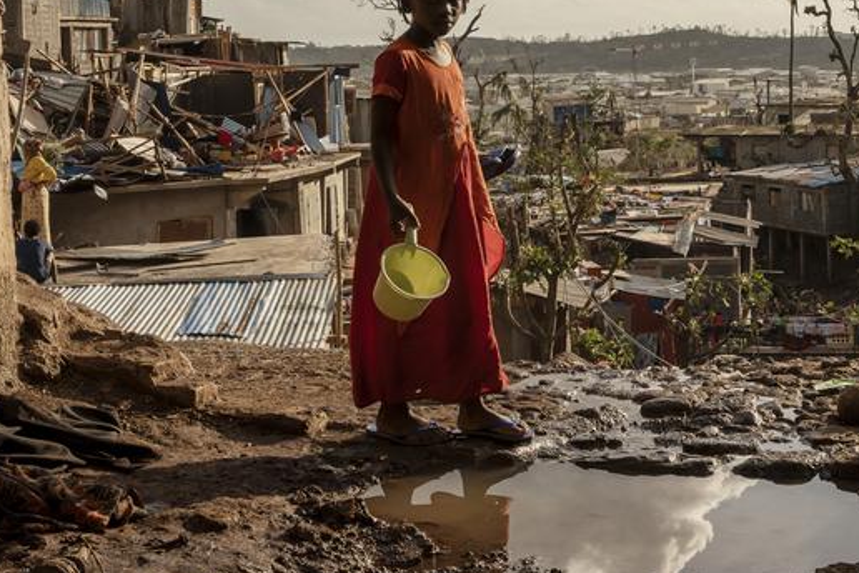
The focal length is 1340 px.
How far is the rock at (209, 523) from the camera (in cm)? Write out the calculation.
Edges: (182, 522), (231, 523)
Actual size ≈ 13.7 cm
Apparent size = √((231 - 182)² + (523 - 522)²) = 49 px
Distance = focal length · actual size / apparent size = 1340 · 13.7 / 49 = 374.7 cm
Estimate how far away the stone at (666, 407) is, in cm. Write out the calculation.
Edges: (639, 409), (693, 404)
Actual size ≈ 20.7 cm
Apparent size = √((693 - 639)² + (409 - 404)²) = 54 px
Distance = focal length · actual size / apparent size = 1340 · 20.7 / 54 = 513.7 cm
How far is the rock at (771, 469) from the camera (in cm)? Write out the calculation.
Edges: (732, 469), (820, 469)
Actual size ≈ 28.6 cm
Apparent size = 820 - 732 = 88 px
Distance = focal length · actual size / apparent size = 1340 · 28.6 / 88 = 435.5 cm
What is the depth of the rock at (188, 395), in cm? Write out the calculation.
Edges: (152, 394), (217, 396)
Actual size ≈ 24.2 cm
Apparent size = √((217 - 152)² + (396 - 394)²) = 65 px
Distance = focal length · actual size / apparent size = 1340 · 24.2 / 65 = 498.9 cm
